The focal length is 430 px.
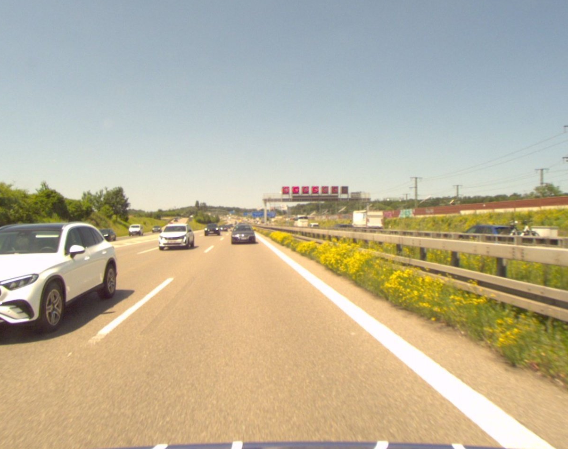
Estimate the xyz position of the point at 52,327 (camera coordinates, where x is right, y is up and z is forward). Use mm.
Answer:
(-3430, -1510, 5912)

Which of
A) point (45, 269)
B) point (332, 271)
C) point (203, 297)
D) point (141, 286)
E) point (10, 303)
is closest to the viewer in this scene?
point (10, 303)

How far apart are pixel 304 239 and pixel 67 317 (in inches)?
637

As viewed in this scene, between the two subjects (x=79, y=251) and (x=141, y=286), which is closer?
(x=79, y=251)

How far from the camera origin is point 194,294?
10.00 meters

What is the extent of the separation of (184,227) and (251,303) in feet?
64.3

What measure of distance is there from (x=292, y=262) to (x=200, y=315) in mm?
9733

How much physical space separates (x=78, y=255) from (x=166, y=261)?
11378 mm

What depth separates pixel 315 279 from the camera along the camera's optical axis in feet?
39.7

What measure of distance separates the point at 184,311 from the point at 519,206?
61.1 metres

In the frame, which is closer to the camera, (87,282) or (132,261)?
(87,282)

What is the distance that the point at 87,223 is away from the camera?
229ft

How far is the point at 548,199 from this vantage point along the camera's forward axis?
54.3 meters

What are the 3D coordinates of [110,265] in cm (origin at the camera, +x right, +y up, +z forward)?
(-377, -89, 880)

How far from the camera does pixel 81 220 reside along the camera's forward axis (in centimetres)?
6897

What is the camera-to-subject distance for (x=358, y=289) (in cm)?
994

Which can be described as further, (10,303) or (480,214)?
(480,214)

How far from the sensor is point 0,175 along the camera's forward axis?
41344 millimetres

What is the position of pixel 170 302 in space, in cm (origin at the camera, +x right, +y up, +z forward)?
(-250, -167, 897)

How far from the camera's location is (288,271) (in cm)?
1412

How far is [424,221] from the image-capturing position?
266 feet

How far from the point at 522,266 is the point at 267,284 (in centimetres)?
684

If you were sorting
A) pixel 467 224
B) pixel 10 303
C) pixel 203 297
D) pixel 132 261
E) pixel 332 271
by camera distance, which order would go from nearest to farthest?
pixel 10 303 → pixel 203 297 → pixel 332 271 → pixel 132 261 → pixel 467 224
